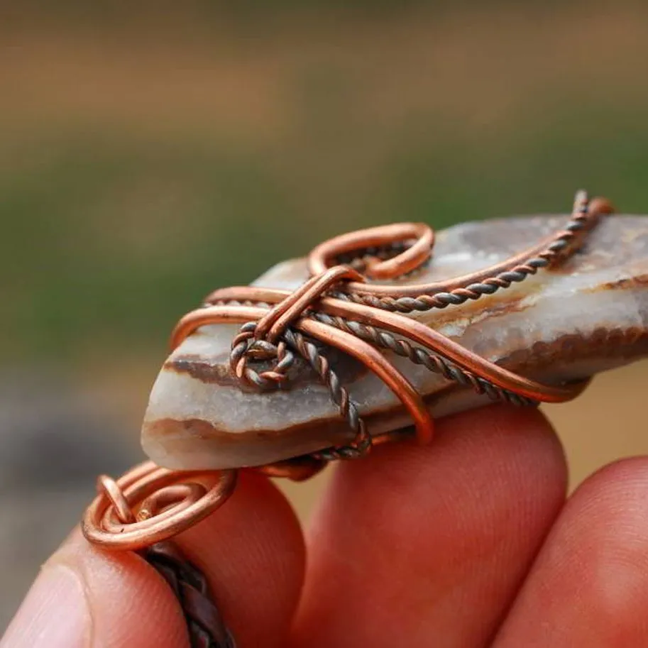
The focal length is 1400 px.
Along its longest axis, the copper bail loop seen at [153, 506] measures 1.1 centimeters.
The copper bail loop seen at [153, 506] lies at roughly 9.7 centimeters from the camera.
